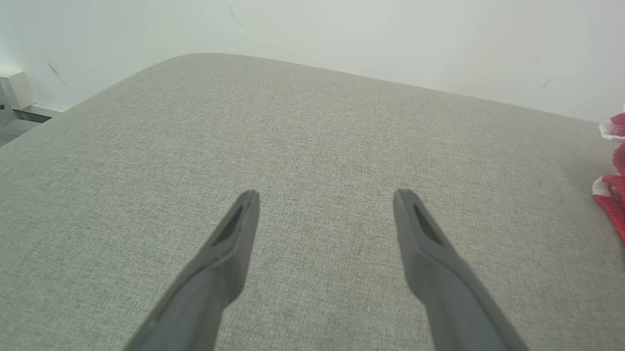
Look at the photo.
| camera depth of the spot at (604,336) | 0.18 m |
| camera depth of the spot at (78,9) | 0.70 m |
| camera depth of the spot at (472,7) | 0.55 m |
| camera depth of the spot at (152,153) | 0.28 m |
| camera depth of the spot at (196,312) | 0.07 m |
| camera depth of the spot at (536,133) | 0.36 m |
